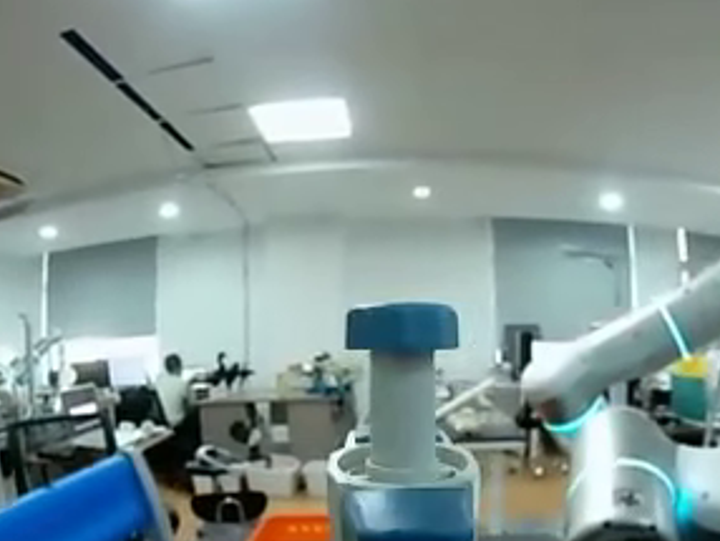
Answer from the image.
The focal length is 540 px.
1. In terms of distance to the camera, which is greater: point (313, 293) or point (122, 16)?
A: point (122, 16)
B: point (313, 293)
B
2. the depth at point (117, 51)?
A: 4.1 metres
B: 2.3 metres
B
3. Is point (18, 252) nearer the camera than point (393, 13), or is it the reverse?
A: point (393, 13)
B: point (18, 252)
A
4. At what distance from the camera does point (562, 247) appear?
A: 5.7 metres
B: 3.8 metres
A
5. Distance of point (56, 285) from the lens?
A: 5.9 metres
B: 3.1 metres
C: 11.0 metres
A
6. From point (117, 51), how far is point (18, 252)?
A: 16.6 metres
B: 8.6 metres
C: 32.0 metres
D: 4.4 metres
D
